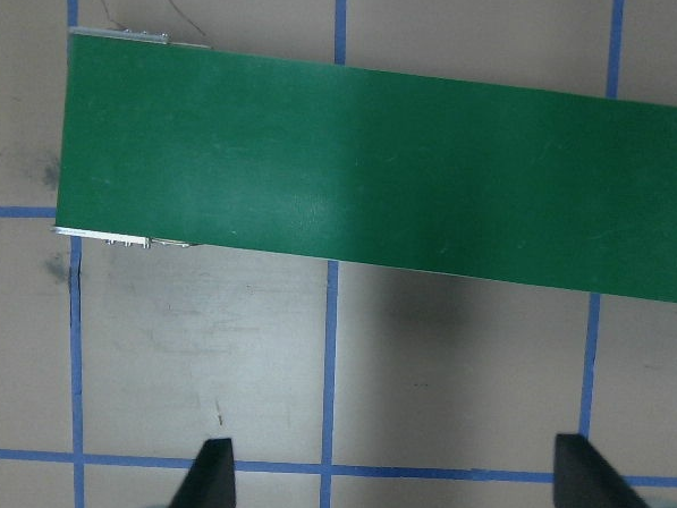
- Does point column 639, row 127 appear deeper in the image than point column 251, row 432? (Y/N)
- N.
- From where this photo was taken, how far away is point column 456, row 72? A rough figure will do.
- 466mm.
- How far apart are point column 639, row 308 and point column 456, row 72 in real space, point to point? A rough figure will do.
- 273mm.
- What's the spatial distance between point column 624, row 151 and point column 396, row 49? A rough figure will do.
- 209mm.
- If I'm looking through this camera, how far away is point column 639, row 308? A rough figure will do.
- 474mm.
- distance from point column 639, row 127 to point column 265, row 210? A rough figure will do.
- 293mm.
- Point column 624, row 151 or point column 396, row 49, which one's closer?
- Point column 624, row 151.
